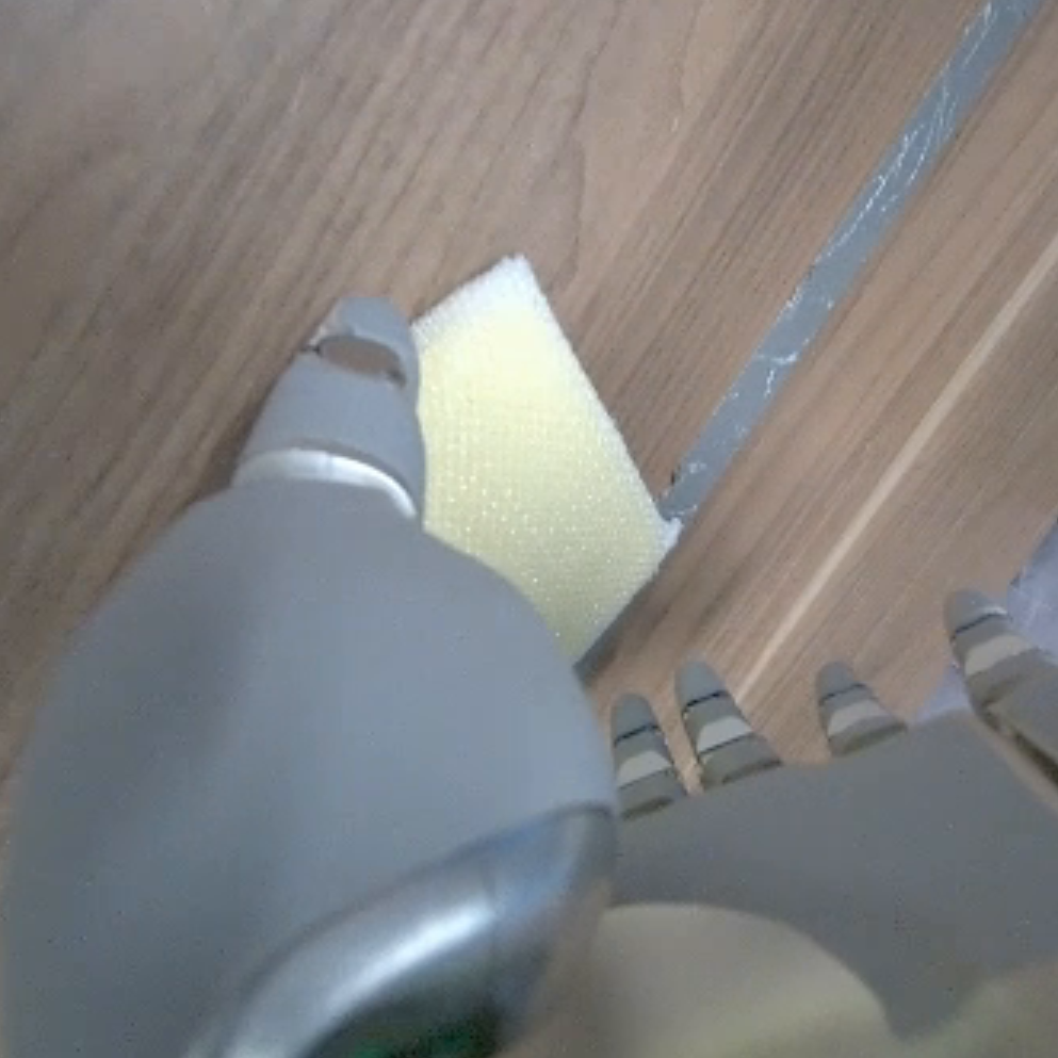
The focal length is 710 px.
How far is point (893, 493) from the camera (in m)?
0.31
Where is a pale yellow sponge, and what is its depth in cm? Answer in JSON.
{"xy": [538, 497], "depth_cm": 18.9}
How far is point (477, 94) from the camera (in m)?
0.15
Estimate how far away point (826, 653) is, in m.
0.34
